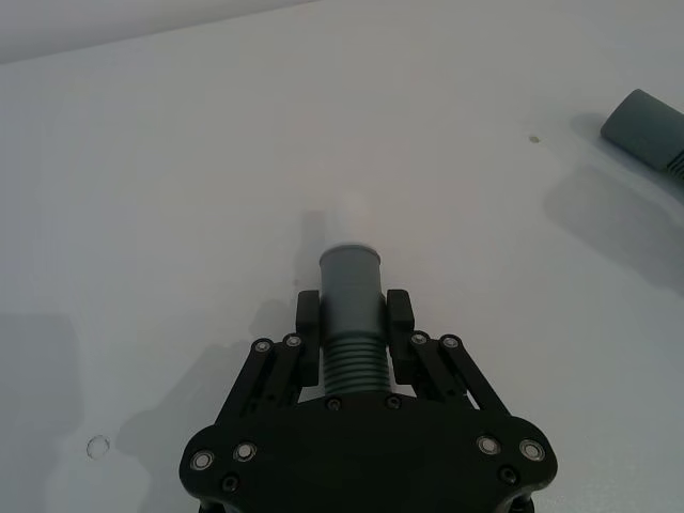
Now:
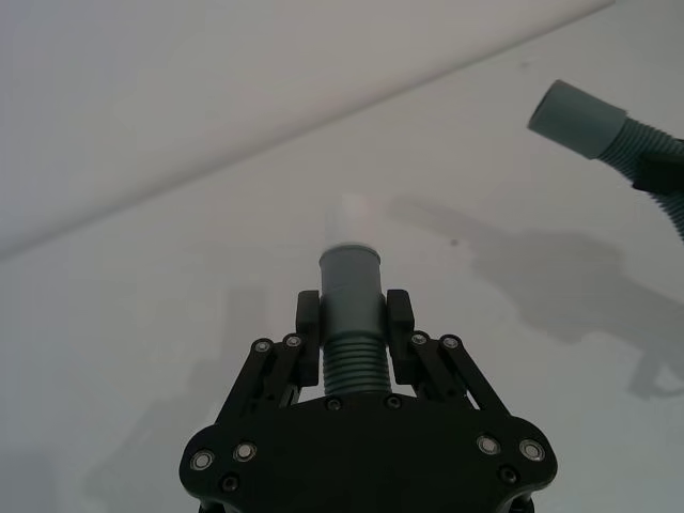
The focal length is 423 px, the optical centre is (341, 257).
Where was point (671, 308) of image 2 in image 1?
out of view
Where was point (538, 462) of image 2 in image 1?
on the gripper
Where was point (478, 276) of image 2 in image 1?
[558, 179]
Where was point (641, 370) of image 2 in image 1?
out of view
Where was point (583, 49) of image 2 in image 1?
out of view
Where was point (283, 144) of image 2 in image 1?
out of view
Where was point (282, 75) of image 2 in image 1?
out of view
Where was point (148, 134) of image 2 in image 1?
out of view
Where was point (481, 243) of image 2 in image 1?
[566, 144]
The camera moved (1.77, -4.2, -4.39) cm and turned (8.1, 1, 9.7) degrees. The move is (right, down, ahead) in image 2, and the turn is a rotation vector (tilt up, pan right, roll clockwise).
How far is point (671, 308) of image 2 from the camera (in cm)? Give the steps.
Same point in image 1: out of view, so can't triangulate
Depth by eye: about 27.8 cm
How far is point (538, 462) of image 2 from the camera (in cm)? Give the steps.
Same point in image 1: it moves with the camera, so can't triangulate
Depth by eye: about 9.1 cm
